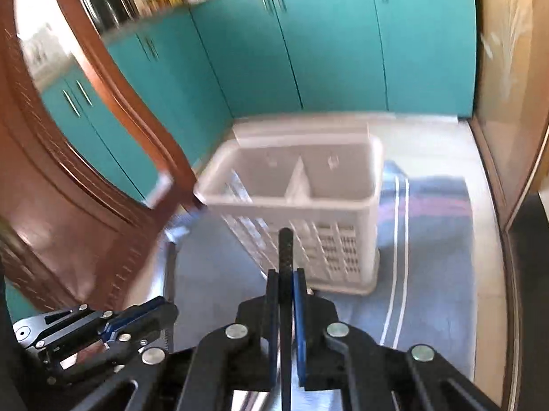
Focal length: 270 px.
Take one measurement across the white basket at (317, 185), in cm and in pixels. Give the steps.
True size ≈ 12.8 cm
Opposite edges: (207, 205), (376, 214)
Size in the image = √((376 − 207)² + (214 − 205)²) = 169 px
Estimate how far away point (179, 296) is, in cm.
32.0
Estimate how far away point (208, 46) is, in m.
1.169
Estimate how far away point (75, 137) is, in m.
0.675
